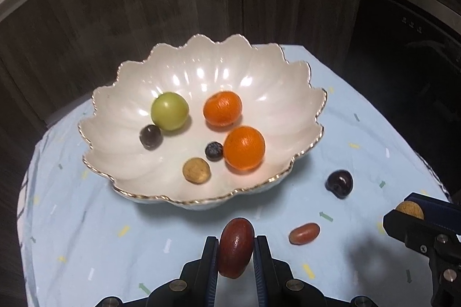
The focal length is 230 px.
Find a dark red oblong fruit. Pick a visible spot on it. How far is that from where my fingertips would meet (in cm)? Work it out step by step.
Where the fingertips would meet: pixel (234, 244), depth ≈ 13.1 cm
Dark red oblong fruit: pixel (237, 240), depth ≈ 11.4 cm
Forward = object depth - fingertip depth = 11.4 - 13.1 = -1.7 cm
Right of the fingertips ≈ 0.1 cm
Down from the fingertips ≈ -0.7 cm
Distance = √(forward² + right² + down²) = √((-1.7)² + 0.1² + (-0.7)²) = 1.8 cm
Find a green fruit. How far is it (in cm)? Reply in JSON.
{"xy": [169, 109], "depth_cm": 24.6}
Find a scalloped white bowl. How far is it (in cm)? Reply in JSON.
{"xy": [282, 106], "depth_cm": 28.0}
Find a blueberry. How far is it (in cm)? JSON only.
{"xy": [339, 182], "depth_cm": 21.9}
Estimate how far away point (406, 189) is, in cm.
22.5
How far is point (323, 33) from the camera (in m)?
0.591
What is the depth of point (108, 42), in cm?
37.4
